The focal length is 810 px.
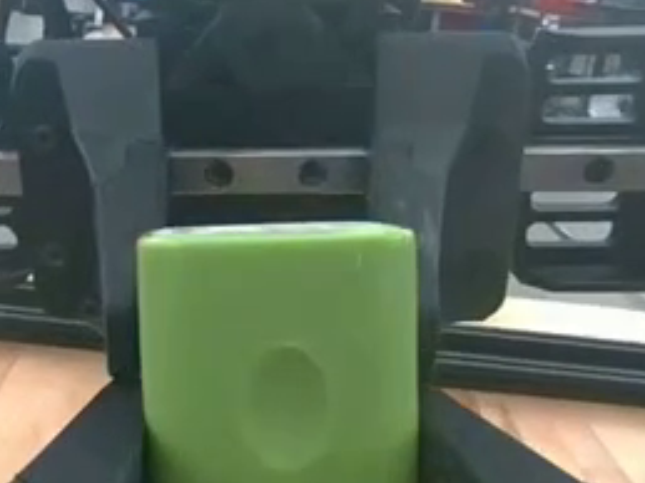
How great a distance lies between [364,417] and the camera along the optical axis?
8.1 centimetres

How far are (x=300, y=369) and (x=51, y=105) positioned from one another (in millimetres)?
98

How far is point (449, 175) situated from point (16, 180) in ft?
0.309

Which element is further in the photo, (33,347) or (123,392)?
(33,347)

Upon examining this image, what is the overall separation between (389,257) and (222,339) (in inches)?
0.74

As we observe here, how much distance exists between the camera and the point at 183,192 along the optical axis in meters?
0.177

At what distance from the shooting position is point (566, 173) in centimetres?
18.3

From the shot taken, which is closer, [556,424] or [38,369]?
[38,369]

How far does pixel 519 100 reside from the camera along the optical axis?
163mm

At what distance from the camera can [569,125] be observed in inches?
7.30

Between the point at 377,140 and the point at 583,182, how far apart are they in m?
0.054

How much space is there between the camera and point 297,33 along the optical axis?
0.597ft

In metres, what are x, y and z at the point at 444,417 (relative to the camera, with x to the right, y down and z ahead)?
(0.014, 0.020, 0.095)

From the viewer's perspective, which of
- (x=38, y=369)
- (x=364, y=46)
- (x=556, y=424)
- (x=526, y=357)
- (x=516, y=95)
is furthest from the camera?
(x=526, y=357)

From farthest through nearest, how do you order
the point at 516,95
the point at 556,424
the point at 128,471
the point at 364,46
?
the point at 556,424 > the point at 364,46 > the point at 516,95 > the point at 128,471

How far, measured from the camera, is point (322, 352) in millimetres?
80

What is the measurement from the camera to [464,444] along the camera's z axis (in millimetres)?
87

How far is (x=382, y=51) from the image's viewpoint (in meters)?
0.161

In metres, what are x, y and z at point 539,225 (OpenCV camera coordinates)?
(0.049, -0.003, 0.197)

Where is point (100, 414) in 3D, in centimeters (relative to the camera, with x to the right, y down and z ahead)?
(-2.4, 1.9, 8.5)

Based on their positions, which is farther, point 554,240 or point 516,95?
point 554,240

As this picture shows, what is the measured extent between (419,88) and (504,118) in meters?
0.018
